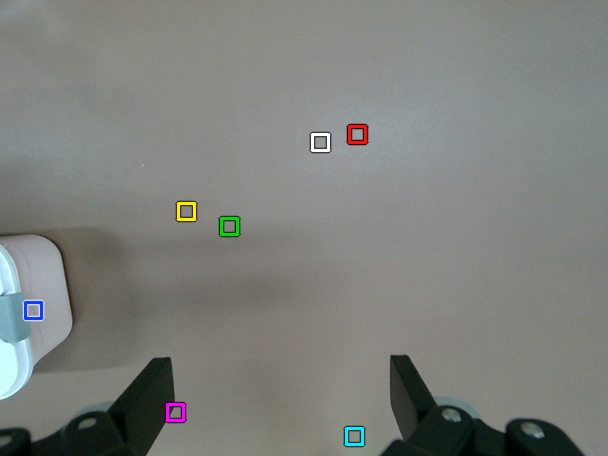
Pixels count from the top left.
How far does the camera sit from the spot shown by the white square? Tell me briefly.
59.4cm, roughly.
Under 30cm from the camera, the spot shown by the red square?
no
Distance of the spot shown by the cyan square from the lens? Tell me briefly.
The camera is 67.1cm from the spot shown by the cyan square.
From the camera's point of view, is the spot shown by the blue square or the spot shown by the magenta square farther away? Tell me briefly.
The spot shown by the magenta square.
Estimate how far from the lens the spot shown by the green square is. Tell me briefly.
The camera is 61.8cm from the spot shown by the green square.
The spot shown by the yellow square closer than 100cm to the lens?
yes
